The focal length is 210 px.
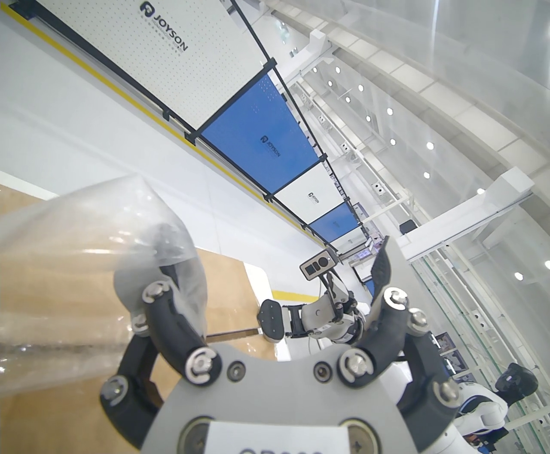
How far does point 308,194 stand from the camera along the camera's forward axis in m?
3.631

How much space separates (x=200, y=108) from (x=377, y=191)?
6.224 metres

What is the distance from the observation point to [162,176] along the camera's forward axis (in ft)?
5.033

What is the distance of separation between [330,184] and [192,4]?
110.62 inches

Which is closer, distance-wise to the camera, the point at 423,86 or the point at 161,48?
the point at 161,48

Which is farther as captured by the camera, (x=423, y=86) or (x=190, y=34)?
(x=423, y=86)

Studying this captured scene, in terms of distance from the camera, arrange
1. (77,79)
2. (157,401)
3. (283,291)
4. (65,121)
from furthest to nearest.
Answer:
1. (283,291)
2. (77,79)
3. (65,121)
4. (157,401)

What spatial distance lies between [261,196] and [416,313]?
3259mm

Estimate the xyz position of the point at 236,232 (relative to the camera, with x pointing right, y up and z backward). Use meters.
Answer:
(-0.428, -0.053, -2.030)

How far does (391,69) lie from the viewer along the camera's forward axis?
534.9 cm

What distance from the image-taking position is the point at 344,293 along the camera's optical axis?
26.8 centimetres

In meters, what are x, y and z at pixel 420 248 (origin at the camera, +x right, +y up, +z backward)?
(3.680, -0.577, -5.331)

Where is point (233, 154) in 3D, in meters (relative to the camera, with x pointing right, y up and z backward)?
(-0.578, 0.905, -2.533)

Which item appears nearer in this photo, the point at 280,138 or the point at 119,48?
the point at 119,48

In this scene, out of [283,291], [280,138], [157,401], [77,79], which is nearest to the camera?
[157,401]

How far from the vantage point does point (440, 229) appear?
5095mm

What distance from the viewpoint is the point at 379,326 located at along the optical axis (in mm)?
72

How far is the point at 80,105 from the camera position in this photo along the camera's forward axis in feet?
3.910

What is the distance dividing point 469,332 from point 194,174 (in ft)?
27.895

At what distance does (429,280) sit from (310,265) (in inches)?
316.85

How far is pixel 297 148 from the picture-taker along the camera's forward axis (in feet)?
9.099

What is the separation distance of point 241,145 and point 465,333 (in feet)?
26.924

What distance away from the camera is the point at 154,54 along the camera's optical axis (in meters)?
1.553
